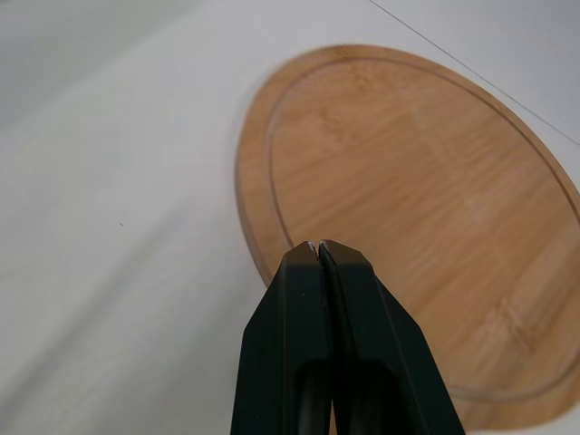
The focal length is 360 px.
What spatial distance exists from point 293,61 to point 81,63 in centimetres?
10.0

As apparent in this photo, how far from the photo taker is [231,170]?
0.151m

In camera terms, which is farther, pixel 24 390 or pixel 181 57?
pixel 181 57

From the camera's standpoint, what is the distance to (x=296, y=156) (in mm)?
154

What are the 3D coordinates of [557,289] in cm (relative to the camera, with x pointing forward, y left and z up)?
(16.6, -12.7, -3.4)

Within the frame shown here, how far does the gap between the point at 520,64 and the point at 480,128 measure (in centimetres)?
11.1

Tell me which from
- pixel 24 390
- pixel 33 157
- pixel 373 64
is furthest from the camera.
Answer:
pixel 373 64

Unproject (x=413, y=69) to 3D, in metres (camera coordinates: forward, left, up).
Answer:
(0.212, -0.074, 0.090)

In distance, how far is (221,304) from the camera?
124 mm

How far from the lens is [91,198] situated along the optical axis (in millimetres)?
127

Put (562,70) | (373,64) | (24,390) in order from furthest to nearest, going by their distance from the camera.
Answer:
(562,70), (373,64), (24,390)

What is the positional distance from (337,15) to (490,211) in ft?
0.495

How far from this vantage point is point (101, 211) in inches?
4.96

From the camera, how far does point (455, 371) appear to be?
129mm

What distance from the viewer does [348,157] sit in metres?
0.163

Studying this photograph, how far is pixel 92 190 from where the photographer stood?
0.421 ft

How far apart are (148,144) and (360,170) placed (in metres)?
0.092

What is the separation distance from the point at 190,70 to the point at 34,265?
10.7 cm

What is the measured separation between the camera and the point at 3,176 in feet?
0.399

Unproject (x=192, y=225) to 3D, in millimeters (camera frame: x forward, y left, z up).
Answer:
(134, 37, -3)

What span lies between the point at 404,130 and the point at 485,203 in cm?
5.5

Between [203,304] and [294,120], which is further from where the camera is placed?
[294,120]

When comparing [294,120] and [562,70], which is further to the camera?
[562,70]
